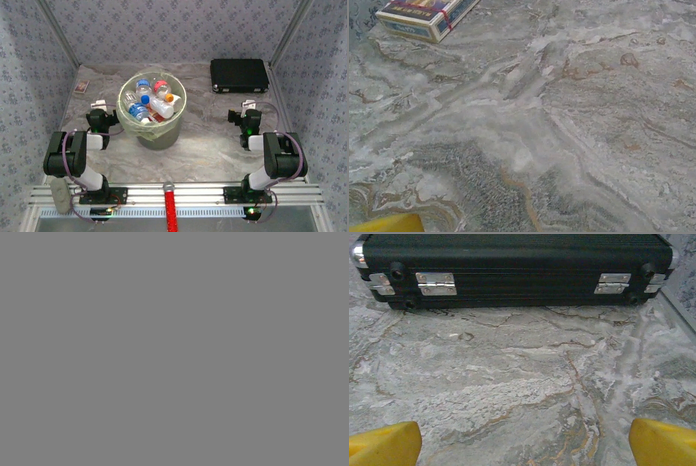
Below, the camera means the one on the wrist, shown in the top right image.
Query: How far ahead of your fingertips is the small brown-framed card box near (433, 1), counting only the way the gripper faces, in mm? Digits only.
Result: 207
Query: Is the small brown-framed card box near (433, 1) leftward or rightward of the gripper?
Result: left
